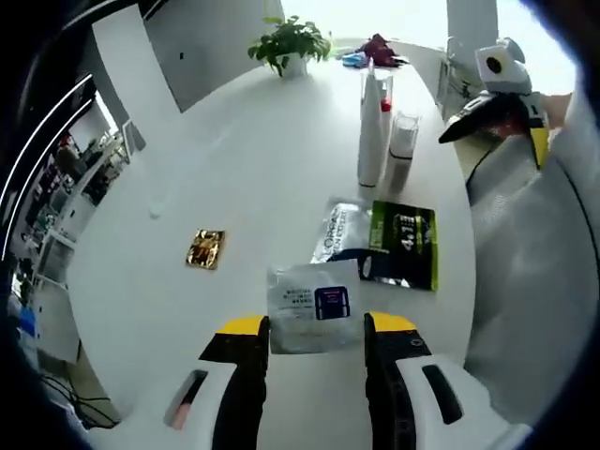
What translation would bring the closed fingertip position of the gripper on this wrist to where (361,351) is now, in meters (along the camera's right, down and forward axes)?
(0.063, 0.083, 0.047)

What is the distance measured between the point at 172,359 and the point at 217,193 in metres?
0.30

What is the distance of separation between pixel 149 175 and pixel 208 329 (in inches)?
21.37

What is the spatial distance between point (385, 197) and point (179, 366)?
0.38m

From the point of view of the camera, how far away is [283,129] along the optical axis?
17.08 inches

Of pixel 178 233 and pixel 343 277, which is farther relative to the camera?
pixel 178 233

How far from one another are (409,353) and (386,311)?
0.467 feet

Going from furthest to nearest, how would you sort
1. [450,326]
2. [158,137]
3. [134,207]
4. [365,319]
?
1. [158,137]
2. [134,207]
3. [450,326]
4. [365,319]

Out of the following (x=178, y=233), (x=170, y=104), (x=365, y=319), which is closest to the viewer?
(x=365, y=319)

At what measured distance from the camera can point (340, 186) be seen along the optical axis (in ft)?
0.98

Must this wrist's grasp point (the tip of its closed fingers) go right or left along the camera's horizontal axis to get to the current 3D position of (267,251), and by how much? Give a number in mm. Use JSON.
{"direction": "left", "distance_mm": 46}

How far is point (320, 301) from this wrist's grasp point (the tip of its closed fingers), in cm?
1.4

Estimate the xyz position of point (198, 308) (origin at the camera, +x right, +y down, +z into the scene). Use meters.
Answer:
(-0.145, 0.116, 0.226)

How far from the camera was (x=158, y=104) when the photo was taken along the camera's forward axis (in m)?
1.73

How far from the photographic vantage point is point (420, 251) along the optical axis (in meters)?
0.22

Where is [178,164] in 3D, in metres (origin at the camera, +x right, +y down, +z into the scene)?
(-0.351, -0.168, 0.458)

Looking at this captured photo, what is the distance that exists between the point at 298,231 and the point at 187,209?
23.6 centimetres

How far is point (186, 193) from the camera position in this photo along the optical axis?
37.0 centimetres

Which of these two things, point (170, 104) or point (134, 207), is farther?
point (170, 104)

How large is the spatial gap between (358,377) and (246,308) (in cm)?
15.3

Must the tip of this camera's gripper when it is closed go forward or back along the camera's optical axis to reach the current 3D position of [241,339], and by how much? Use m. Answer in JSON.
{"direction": "back", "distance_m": 0.044}

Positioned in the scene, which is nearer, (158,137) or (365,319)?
(365,319)

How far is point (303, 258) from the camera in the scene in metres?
0.24

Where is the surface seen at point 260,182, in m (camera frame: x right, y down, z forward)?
(-0.077, -0.074, 0.338)

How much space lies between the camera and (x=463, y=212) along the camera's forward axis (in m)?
0.23

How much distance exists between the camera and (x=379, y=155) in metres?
0.21

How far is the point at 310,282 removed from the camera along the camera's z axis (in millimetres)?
124
